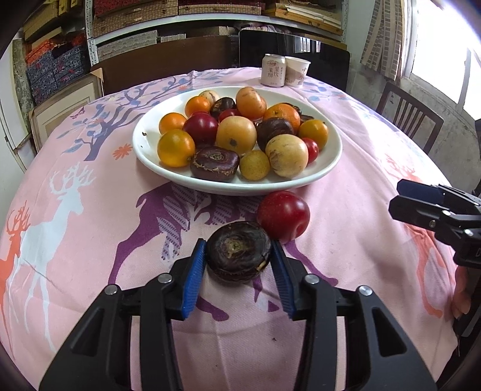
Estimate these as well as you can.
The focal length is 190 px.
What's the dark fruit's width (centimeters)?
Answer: 4.0 cm.
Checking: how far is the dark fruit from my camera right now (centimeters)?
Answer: 10.6 cm.
